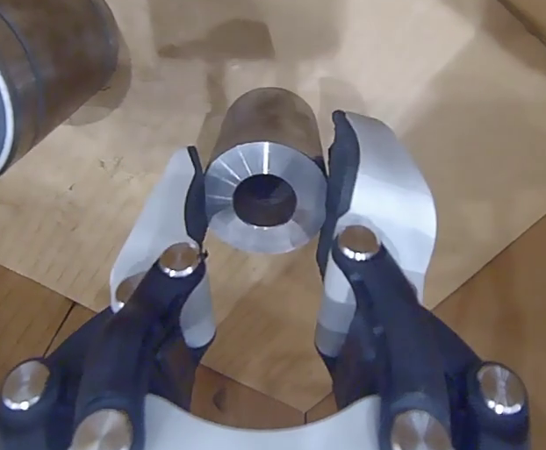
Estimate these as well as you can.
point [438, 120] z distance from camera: 15.4 cm
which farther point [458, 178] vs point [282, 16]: Point [458, 178]
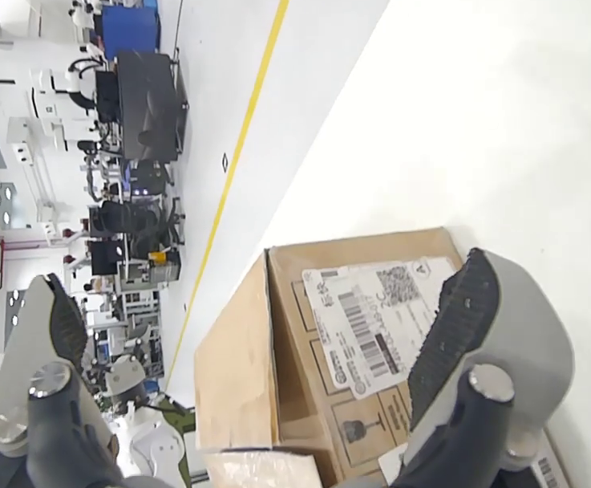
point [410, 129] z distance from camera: 35.3 cm
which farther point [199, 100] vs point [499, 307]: Point [199, 100]
